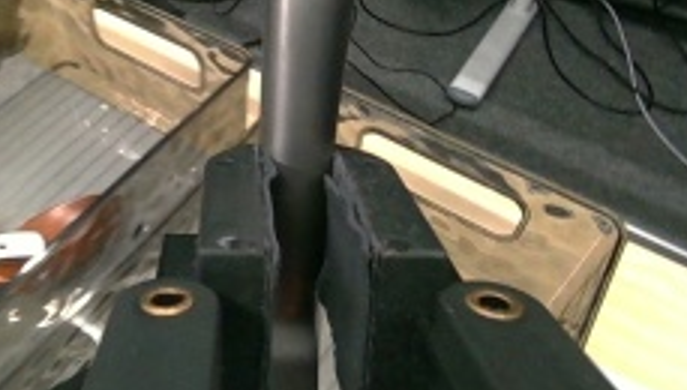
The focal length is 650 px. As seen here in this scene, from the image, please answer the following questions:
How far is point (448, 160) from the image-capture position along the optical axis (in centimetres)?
30.3

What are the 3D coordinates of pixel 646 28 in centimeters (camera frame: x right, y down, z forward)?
(68.6, -38.9, 162.2)

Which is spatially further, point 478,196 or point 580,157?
point 580,157

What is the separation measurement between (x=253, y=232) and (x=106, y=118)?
0.33 meters

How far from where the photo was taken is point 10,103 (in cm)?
37.2

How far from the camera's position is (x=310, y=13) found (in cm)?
7.9

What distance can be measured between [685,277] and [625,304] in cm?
4.0

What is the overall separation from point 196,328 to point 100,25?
0.34 meters

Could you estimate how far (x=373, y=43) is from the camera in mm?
1501

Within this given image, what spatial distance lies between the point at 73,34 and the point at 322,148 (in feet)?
1.13

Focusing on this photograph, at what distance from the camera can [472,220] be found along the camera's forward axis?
1.065 ft

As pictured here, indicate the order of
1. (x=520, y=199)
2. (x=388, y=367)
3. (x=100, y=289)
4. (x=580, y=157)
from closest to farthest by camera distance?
1. (x=388, y=367)
2. (x=100, y=289)
3. (x=520, y=199)
4. (x=580, y=157)

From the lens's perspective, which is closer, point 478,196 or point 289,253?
point 289,253

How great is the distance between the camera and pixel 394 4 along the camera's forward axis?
5.242 ft

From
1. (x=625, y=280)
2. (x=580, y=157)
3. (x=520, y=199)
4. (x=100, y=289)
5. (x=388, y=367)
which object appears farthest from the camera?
(x=580, y=157)

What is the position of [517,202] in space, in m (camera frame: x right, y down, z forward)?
(0.073, 0.003, 0.302)

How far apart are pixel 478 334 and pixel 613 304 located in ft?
1.04

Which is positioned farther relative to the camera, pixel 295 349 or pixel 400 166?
pixel 400 166

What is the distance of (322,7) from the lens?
0.260 ft

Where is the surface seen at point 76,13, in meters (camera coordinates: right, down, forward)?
(-0.158, -0.108, 0.360)

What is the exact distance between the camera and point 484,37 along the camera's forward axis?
1.52 m

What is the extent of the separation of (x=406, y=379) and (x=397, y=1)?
5.301 ft

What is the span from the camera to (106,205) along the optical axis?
254 mm
